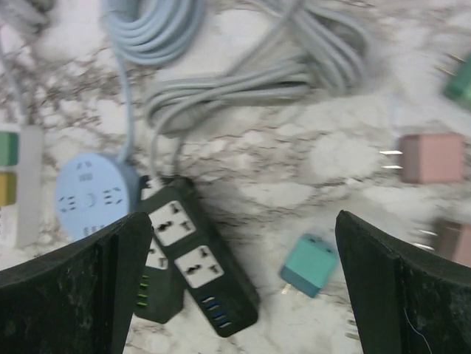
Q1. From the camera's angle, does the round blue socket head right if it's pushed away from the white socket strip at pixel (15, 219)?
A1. yes

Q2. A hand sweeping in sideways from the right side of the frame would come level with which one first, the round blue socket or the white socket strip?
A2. the round blue socket

